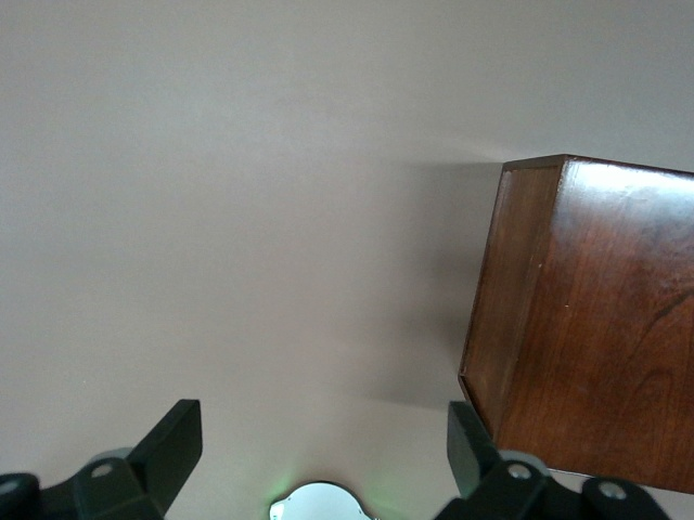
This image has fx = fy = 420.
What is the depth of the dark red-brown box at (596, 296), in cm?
45.6
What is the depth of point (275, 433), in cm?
72.5
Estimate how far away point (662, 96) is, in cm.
58.6
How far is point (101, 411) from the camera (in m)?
0.738
